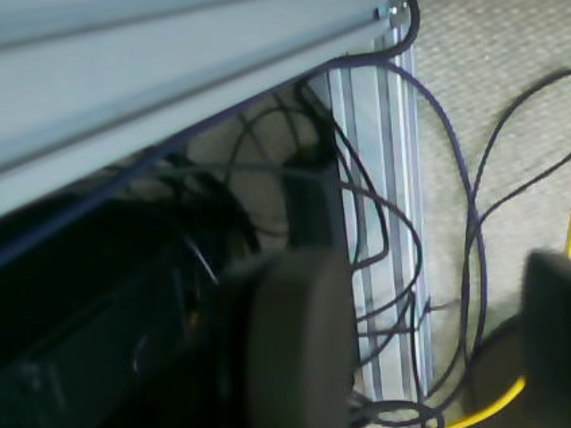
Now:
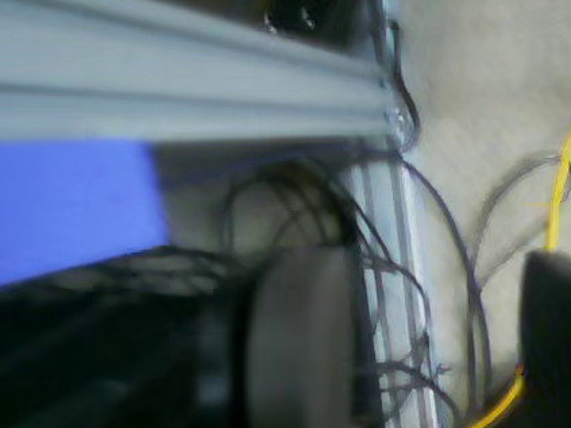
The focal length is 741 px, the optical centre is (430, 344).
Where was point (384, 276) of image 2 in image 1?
[364, 200]
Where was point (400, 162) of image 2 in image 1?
[392, 69]
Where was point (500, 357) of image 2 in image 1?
[499, 296]
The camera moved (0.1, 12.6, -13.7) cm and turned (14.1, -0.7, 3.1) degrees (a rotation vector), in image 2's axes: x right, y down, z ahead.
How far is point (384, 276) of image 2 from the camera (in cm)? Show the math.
In image 1: (364, 200)
Lens distortion: small
With the camera's turn undone = (364, 200) rotated by (-14.1, 0.7, -3.1) degrees = (372, 388)
Disparity in y = 388 - 276 = 112 px
Pixels from centre = 388 - 344 = 44 px
Depth = (focal length * move down - pixels from centre * move ahead) / disparity = (741 * 12.6 - 44 * (-13.7)) / 112 = (9336.6 - (-602.8)) / 112 = 9939.4 / 112 = 88.7 cm
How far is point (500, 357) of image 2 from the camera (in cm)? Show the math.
In image 1: (499, 296)
Lens distortion: small
With the camera's turn undone = (499, 296) rotated by (-14.1, 0.7, -3.1) degrees = (511, 476)
Disparity in y = 476 - 357 = 119 px
Pixels from centre = 476 - 344 = 132 px
Depth = (focal length * move down - pixels from centre * move ahead) / disparity = (741 * 12.6 - 132 * (-13.7)) / 119 = (9336.6 - (-1808.4)) / 119 = 11145 / 119 = 93.7 cm
